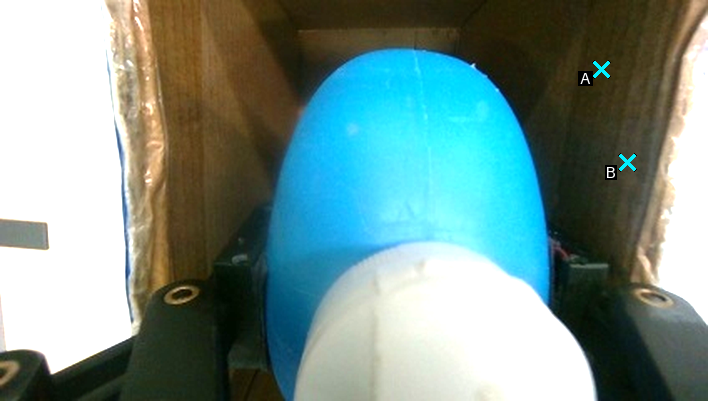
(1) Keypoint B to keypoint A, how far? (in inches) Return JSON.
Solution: {"result_in": 0.9}
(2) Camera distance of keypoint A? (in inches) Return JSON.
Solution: {"result_in": 3.1}
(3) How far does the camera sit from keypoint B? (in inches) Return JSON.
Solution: {"result_in": 2.8}
